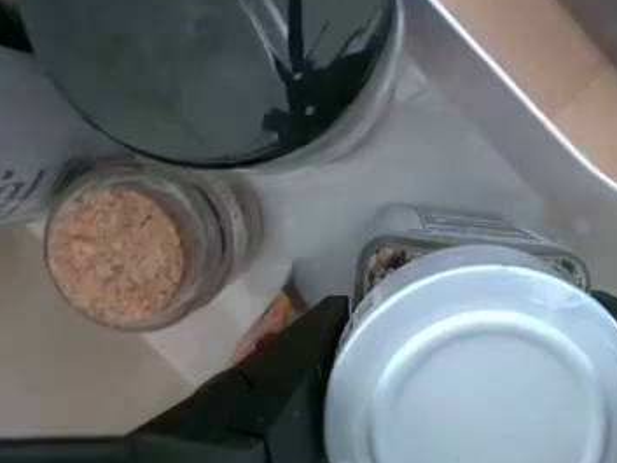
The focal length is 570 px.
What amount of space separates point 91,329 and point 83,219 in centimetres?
6.5

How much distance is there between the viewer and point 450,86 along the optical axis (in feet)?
0.555

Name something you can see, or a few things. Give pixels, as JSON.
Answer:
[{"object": "black-lidded container", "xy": [208, 21]}]

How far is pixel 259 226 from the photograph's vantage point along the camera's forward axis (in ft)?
0.560

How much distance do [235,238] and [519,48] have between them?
104 mm

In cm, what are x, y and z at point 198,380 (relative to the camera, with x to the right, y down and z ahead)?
(-3.5, 4.9, 19.6)

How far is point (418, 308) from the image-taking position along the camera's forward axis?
7.2 centimetres

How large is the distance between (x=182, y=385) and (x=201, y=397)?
128 mm

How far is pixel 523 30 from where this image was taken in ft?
0.546

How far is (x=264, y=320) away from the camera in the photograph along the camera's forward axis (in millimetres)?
181

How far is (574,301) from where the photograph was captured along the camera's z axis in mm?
69

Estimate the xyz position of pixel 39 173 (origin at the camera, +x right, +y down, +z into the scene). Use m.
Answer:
(-0.057, -0.013, 0.132)

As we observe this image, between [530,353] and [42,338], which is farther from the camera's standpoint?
[42,338]

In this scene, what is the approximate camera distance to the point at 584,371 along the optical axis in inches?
2.67

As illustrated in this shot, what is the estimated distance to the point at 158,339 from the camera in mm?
195

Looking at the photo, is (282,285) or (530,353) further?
(282,285)

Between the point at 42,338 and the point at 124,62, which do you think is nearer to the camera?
the point at 124,62

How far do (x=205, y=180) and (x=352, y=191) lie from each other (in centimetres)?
5.4
